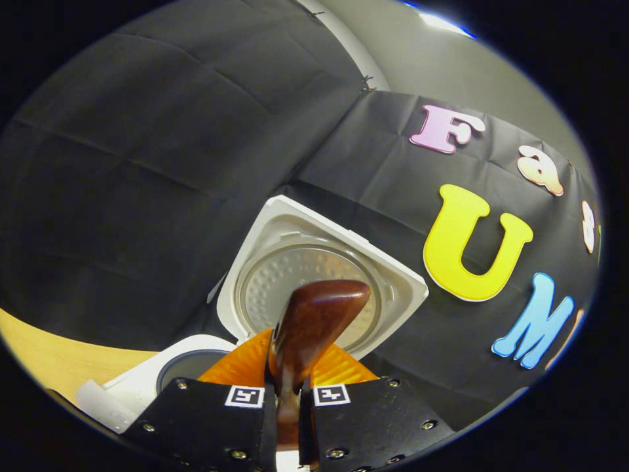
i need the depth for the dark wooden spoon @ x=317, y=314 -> 6.7 centimetres
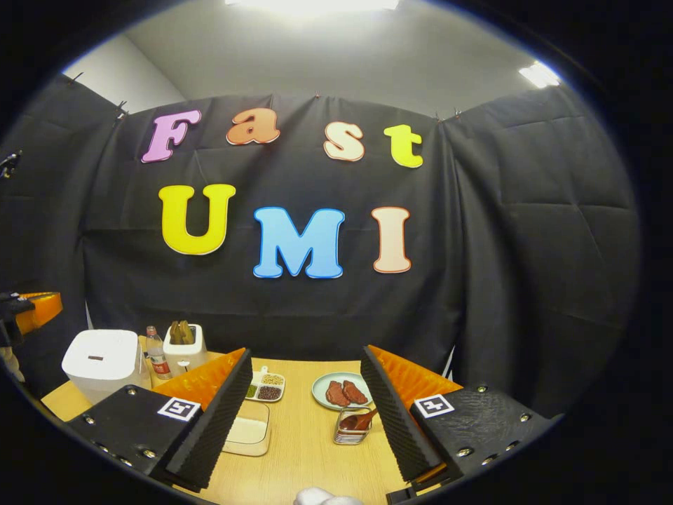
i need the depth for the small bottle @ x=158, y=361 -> 42.5 centimetres
